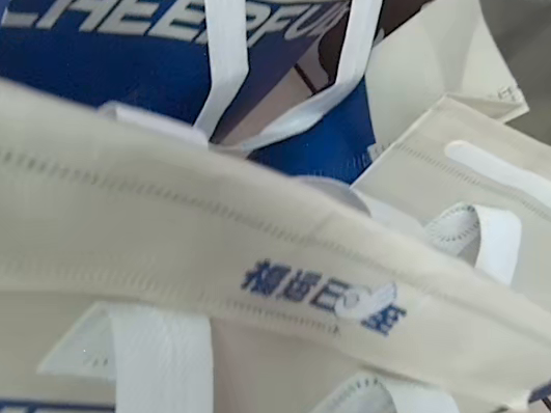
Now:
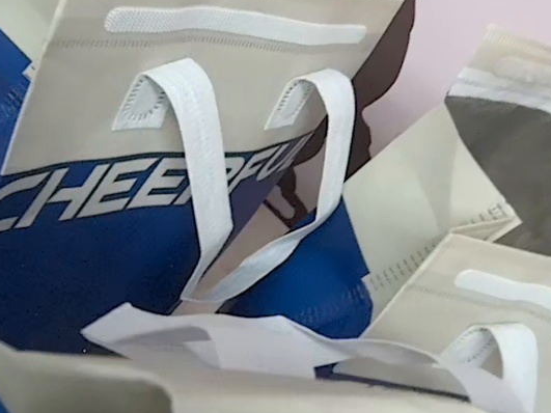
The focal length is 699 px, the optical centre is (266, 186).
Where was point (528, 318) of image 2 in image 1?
[518, 206]
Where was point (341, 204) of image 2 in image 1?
[364, 76]
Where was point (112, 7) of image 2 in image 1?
out of view
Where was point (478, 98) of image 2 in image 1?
out of view
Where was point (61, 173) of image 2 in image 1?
out of view
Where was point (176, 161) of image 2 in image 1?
out of view
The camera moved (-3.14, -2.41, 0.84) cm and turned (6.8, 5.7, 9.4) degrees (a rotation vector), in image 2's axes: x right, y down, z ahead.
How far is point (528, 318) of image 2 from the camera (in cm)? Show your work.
In image 1: (518, 206)
Lens distortion: small, but non-square pixels can throw off triangulation
Depth ≈ 29.9 cm
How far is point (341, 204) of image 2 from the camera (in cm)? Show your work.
In image 1: (364, 76)
Lens distortion: small, but non-square pixels can throw off triangulation
Depth ≈ 35.8 cm
